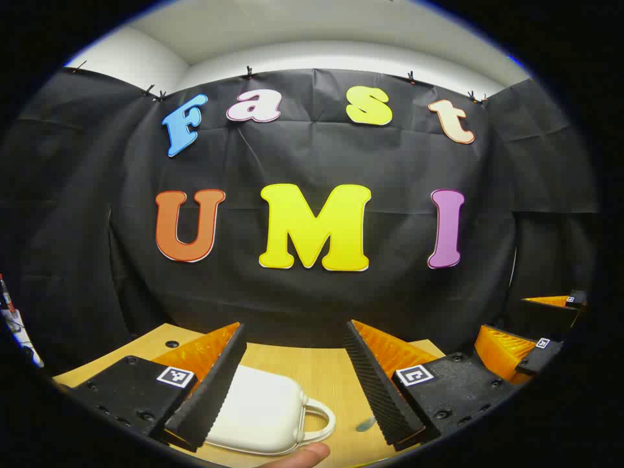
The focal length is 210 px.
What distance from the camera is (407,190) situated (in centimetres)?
57.2

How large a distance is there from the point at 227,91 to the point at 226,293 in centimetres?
82.6

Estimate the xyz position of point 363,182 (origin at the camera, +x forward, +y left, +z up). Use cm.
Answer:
(56.5, -15.0, 16.7)

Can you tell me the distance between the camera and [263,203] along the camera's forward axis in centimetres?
57.2

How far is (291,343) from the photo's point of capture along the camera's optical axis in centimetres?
57.8

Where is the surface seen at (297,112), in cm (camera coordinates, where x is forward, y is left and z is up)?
(55.2, 4.1, 44.4)

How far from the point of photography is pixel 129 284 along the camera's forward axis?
1.745ft

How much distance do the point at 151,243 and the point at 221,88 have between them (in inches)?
27.96

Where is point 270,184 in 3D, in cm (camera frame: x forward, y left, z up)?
(56.2, 11.6, 15.9)

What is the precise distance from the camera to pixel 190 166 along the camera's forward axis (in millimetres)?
568

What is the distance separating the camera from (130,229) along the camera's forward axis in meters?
0.530

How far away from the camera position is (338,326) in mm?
585

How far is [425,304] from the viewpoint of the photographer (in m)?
0.580

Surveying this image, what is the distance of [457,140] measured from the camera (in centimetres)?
57.0

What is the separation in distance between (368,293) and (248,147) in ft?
2.039

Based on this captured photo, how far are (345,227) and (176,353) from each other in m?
0.526

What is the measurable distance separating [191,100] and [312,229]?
29.01 inches

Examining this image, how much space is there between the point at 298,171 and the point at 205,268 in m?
0.440
